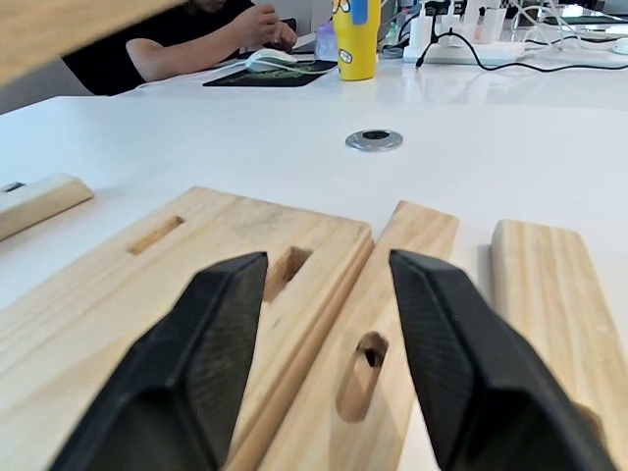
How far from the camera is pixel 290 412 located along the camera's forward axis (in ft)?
0.32

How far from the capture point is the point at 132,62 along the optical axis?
0.76 meters

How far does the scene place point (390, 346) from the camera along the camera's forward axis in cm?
11.2

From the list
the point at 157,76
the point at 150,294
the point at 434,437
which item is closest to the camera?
the point at 434,437

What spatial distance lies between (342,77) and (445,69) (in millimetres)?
196

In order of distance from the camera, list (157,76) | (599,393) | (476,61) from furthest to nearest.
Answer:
(157,76), (476,61), (599,393)

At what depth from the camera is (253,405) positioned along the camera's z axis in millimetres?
95

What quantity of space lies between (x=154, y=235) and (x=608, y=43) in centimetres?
100.6

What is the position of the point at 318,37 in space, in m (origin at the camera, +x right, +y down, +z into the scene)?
(0.001, -0.520, 0.731)

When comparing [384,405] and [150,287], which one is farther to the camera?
[150,287]

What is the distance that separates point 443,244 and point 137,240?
0.17 metres

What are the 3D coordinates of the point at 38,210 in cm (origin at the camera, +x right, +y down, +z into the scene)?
(-22.7, -3.2, 24.1)

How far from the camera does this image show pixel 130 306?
130 mm

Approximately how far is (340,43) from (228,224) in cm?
51.0

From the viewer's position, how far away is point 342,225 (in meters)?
0.16

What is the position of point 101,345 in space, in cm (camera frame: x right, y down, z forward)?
(-8.4, 3.7, 11.5)

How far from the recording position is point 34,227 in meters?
0.24

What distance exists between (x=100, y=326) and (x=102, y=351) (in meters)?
0.01

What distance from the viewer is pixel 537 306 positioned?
0.391ft

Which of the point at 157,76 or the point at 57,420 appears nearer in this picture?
the point at 57,420

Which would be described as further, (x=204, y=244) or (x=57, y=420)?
(x=204, y=244)

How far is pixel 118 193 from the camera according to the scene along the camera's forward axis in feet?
0.91

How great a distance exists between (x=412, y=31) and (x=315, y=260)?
2.326 feet
